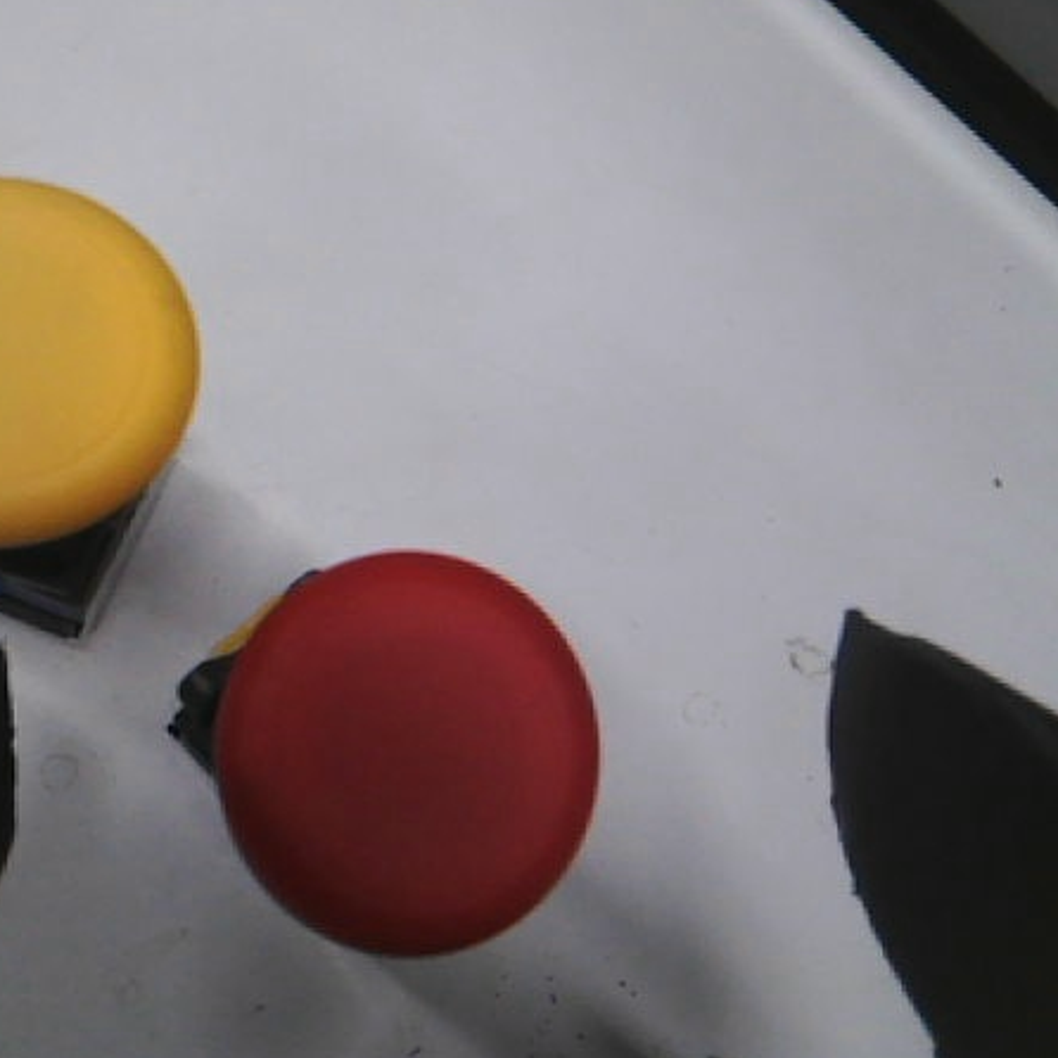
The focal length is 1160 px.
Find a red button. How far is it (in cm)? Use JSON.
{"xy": [406, 736], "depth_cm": 11.4}
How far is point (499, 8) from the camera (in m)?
0.232
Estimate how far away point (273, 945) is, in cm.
17.6
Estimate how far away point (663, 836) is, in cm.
19.3
